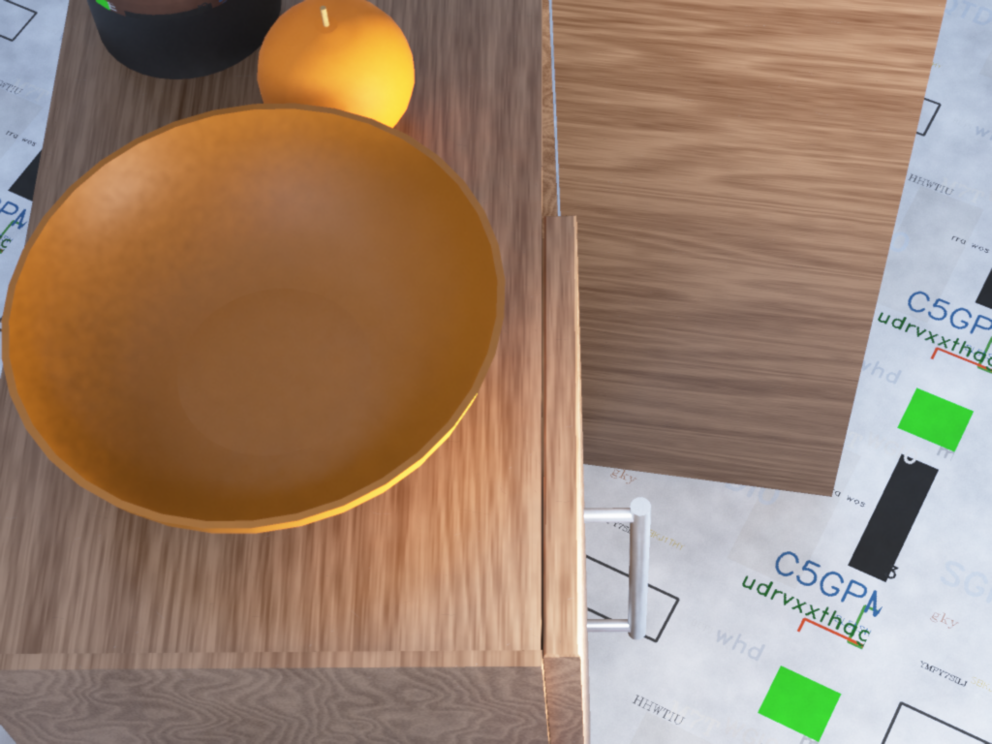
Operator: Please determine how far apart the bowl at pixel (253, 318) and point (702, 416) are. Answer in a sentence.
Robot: The 3D distance between the bowl at pixel (253, 318) and point (702, 416) comes to 0.613 m.
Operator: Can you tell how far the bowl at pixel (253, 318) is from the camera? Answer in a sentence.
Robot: The distance from the camera to the bowl at pixel (253, 318) is 0.752 m.
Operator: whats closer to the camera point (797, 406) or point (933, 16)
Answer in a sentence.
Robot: Comparing point (797, 406) and point (933, 16), the smaller distance from the camera belongs to point (933, 16).
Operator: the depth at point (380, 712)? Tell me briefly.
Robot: The camera sees point (380, 712) at a depth of 0.714 m.
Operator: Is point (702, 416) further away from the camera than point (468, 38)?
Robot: yes
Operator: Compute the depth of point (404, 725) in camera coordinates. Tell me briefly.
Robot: The depth at point (404, 725) is 0.726 m.
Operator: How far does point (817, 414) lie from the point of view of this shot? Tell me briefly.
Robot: Point (817, 414) has a depth from the camera of 1.277 m.
